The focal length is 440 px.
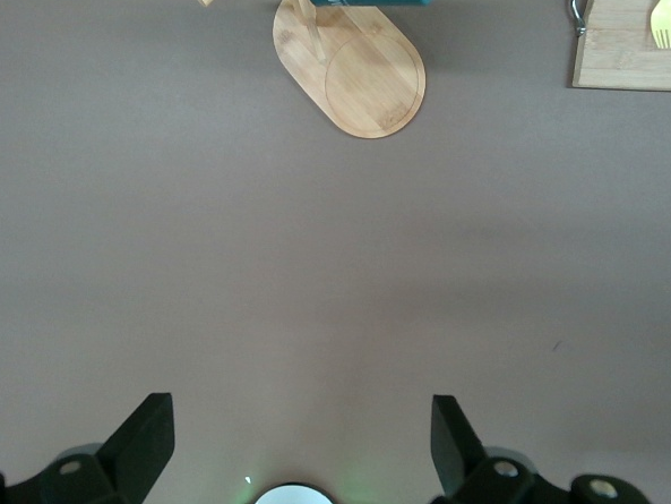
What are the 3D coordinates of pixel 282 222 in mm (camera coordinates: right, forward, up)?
(-75, 616, 41)

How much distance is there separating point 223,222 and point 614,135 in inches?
21.45

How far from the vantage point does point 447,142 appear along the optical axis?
59.1cm

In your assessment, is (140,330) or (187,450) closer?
(140,330)

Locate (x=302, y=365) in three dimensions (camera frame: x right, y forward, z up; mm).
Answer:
(-50, 660, -171)

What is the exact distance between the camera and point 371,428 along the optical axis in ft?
2.24

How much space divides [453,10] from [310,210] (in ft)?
1.03

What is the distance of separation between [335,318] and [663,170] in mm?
495

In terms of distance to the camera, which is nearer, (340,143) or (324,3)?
(324,3)

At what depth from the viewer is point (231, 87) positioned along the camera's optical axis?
22.80 inches

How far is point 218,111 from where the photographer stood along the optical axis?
0.58m

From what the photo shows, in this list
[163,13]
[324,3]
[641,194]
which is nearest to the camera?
[324,3]

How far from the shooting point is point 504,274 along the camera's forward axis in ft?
2.06

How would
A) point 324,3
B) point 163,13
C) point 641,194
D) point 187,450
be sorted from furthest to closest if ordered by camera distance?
point 187,450
point 641,194
point 163,13
point 324,3

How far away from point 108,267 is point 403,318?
43.7 centimetres

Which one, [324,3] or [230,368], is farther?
[230,368]

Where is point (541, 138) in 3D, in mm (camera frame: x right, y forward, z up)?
(276, 590, 152)

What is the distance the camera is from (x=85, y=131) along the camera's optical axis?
592 mm

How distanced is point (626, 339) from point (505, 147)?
13.40 inches

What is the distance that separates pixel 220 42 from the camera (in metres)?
0.57

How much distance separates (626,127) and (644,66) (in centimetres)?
7.5

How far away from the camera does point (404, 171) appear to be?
60.0cm

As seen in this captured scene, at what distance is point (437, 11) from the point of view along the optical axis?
55.8 cm
